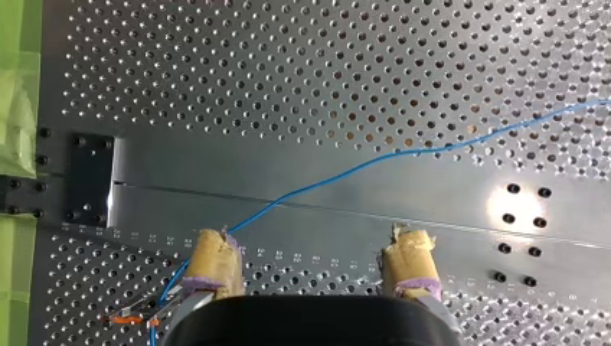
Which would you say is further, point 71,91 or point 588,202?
point 71,91

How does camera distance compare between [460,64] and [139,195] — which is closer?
[460,64]

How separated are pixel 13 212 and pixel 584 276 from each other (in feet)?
1.986

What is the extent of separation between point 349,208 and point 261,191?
0.095m

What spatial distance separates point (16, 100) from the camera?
0.475 metres

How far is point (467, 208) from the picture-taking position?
0.441 metres

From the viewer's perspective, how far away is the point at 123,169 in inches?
18.56

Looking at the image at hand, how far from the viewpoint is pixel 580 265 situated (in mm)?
434

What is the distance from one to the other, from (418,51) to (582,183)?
0.684 feet

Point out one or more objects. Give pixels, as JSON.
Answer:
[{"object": "blue cable", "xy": [402, 153]}]

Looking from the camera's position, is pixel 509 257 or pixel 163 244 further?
pixel 163 244

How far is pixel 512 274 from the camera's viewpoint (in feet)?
1.444

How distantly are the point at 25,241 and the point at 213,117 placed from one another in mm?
255

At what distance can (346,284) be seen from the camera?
17.96 inches

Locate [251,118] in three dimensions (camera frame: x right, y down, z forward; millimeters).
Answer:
(-59, -70, 456)

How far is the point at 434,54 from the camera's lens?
0.436 meters

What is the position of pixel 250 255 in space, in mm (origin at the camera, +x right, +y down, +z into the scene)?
(-61, 76, 464)

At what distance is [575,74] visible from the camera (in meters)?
0.426
